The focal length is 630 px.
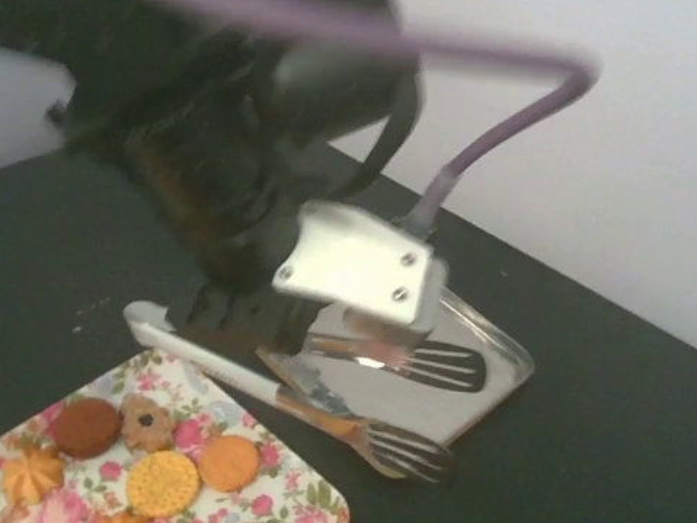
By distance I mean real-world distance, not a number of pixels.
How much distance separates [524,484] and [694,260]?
276 millimetres

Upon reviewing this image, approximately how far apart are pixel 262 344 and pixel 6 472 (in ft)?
0.79

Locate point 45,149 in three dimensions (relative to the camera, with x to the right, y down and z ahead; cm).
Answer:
(-39.1, -14.5, 79.6)

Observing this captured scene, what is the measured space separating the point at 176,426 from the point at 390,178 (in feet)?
1.46

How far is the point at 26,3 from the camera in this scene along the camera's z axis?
0.19m

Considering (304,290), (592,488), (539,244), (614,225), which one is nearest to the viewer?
(304,290)

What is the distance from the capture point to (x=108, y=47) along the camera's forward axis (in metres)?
0.20

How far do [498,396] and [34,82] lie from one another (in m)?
0.64

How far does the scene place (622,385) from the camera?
548 millimetres

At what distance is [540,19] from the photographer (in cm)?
58.3

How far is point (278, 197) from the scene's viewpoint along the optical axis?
279mm

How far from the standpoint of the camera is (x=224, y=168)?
25.0 cm

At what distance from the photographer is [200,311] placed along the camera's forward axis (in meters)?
0.31

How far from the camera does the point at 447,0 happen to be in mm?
640

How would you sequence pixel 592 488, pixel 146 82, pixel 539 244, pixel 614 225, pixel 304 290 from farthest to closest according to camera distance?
pixel 539 244, pixel 614 225, pixel 592 488, pixel 304 290, pixel 146 82

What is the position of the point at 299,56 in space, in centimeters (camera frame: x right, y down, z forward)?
(-1.9, -7.7, 23.5)

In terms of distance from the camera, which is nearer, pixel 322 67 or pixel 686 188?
pixel 322 67

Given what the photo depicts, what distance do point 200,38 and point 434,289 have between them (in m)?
0.15

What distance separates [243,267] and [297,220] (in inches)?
1.30

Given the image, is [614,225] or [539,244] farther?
[539,244]

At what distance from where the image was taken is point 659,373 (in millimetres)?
564

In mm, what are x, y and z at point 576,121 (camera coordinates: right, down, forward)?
(216, -133, 601)

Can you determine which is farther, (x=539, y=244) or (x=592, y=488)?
(x=539, y=244)
